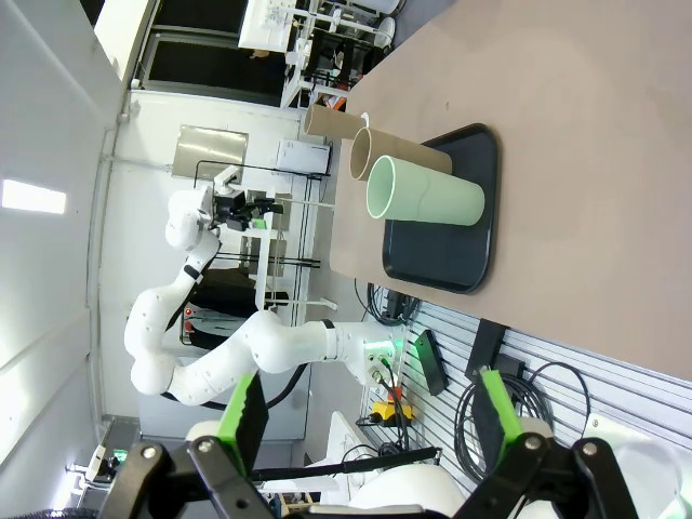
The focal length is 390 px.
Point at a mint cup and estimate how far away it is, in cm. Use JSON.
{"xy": [409, 191], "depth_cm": 48.4}
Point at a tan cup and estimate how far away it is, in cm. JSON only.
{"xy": [371, 143], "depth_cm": 55.6}
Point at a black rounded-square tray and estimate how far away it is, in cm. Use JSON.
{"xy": [446, 256], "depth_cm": 62.9}
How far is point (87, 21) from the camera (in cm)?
213.3
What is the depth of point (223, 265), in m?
4.25
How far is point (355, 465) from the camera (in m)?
0.64
